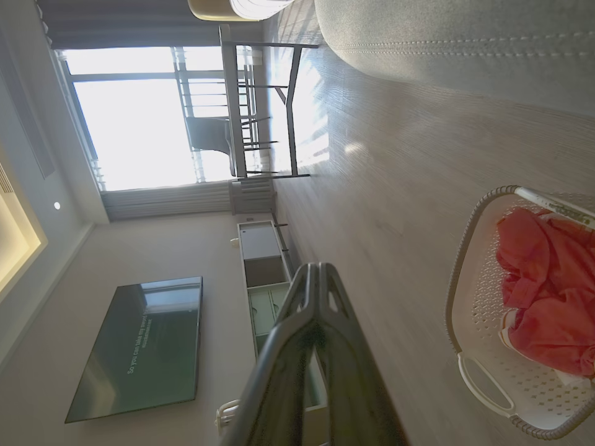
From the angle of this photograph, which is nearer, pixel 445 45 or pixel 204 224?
pixel 445 45

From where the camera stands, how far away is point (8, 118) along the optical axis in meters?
2.602

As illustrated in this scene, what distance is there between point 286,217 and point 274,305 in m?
1.038

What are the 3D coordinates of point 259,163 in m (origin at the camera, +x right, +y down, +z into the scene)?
(-0.448, -0.703, 3.618)

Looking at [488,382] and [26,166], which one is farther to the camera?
[26,166]

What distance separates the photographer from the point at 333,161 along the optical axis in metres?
1.468

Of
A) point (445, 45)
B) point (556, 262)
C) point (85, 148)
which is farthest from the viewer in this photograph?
point (85, 148)

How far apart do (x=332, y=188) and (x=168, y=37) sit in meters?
2.688

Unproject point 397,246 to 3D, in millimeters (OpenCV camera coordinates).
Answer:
(316, 73, 944)

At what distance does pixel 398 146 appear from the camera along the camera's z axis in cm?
86.9

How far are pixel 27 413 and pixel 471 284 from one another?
2637 millimetres

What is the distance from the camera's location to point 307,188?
2.033 meters

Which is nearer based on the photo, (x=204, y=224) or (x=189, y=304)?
(x=189, y=304)

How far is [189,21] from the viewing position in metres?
3.024

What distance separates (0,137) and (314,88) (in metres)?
2.633

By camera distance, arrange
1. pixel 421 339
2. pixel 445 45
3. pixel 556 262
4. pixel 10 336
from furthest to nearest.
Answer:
pixel 10 336, pixel 421 339, pixel 556 262, pixel 445 45

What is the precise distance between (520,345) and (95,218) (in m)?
4.126

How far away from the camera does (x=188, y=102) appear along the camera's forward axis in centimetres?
350.8

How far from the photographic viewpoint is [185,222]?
12.096 feet

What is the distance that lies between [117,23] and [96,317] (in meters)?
2.691

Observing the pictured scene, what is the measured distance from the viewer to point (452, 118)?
2.089 ft

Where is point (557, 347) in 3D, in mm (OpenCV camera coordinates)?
(345, 166, 377)

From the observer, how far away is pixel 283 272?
248.5 centimetres
